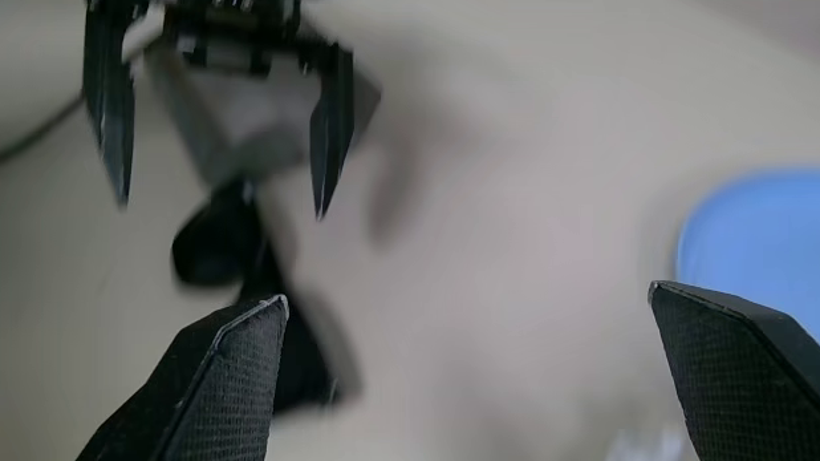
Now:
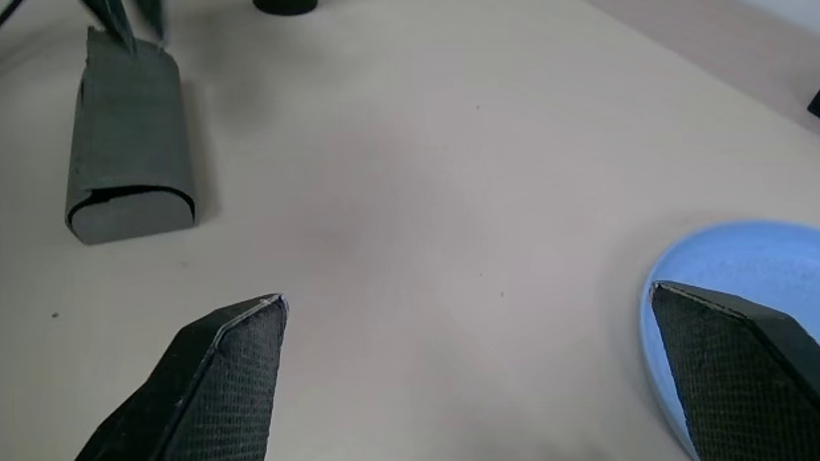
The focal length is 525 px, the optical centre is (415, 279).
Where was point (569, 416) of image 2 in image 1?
[604, 367]
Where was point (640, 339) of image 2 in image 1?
hidden
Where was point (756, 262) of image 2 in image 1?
[792, 207]
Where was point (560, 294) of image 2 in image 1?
[589, 249]
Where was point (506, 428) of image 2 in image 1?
[540, 381]
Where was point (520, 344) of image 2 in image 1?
[551, 300]
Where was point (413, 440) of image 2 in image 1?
[448, 395]
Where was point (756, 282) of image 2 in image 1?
[792, 228]
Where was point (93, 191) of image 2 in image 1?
moved
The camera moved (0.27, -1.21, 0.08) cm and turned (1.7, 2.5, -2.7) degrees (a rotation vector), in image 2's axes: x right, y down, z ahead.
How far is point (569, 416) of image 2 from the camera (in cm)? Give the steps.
Match in image 1: (604, 367)
Lens distortion: small
With the camera's turn undone = (604, 367) rotated by (-1.7, -2.5, 2.7) degrees = (575, 390)
Disparity in y = 390 - 416 = -26 px
Pixels from centre = 390 - 279 = 111 px
Depth = (focal length × move down - pixels from centre × move ahead) / disparity = (525 × (-1.21) - 111 × 0.08) / (-26) = (-635.25 - 8.88) / (-26) = -644.13 / (-26) = 24.8 cm
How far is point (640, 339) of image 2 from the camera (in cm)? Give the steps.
Match in image 1: hidden, so can't triangulate
Depth by eye ≈ 27.5 cm
